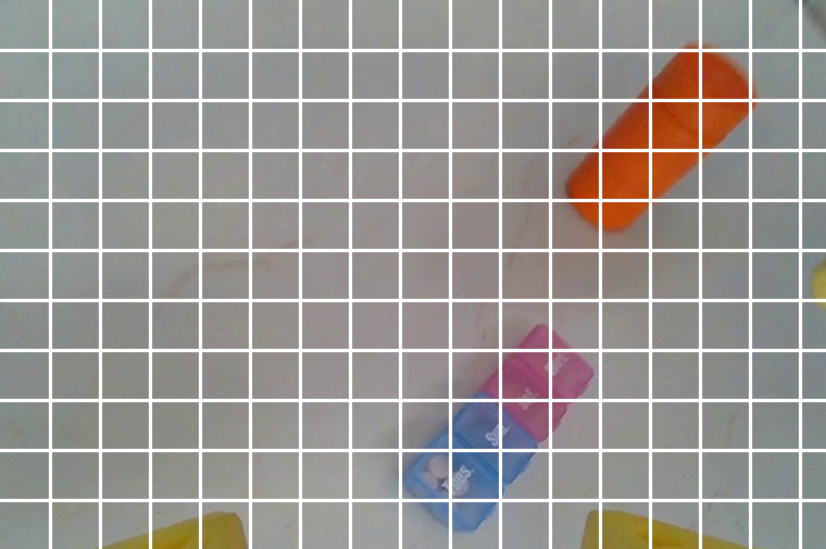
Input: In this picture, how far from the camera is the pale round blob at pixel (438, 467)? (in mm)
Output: Around 255 mm.
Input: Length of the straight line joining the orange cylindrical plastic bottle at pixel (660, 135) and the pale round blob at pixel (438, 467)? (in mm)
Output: Around 219 mm.
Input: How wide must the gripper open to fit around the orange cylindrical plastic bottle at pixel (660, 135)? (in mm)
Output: Around 51 mm.
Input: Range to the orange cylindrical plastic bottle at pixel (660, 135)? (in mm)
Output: Around 317 mm.
